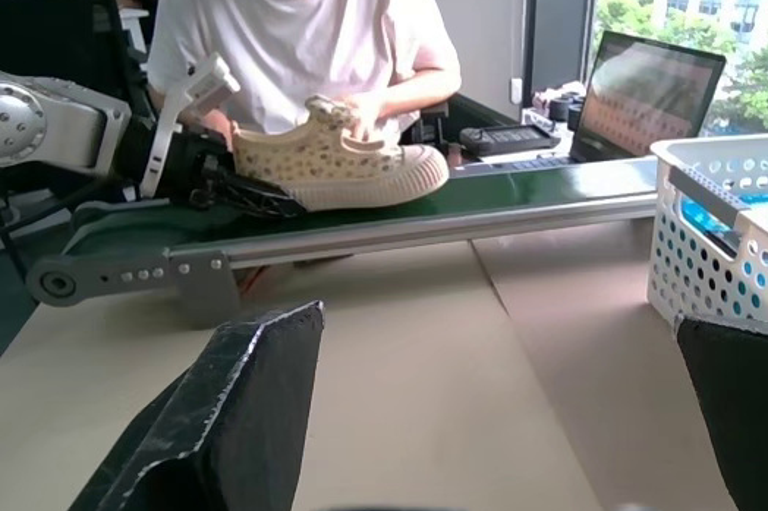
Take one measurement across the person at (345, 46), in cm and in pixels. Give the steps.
Actual size ≈ 48.6 cm
Opposite edges: (151, 46), (453, 46)
Size in the image = 453 − 151 = 302 px
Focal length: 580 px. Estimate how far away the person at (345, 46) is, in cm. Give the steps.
Distance from the camera = focal length × actual size ÷ size in the image = 580 × 48.6 ÷ 302 = 93.3 cm
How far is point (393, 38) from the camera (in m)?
0.942
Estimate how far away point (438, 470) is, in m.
0.307
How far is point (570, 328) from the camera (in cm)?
41.3
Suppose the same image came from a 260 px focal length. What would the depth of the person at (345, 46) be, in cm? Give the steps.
Distance from the camera = focal length × actual size ÷ size in the image = 260 × 48.6 ÷ 302 = 41.8 cm
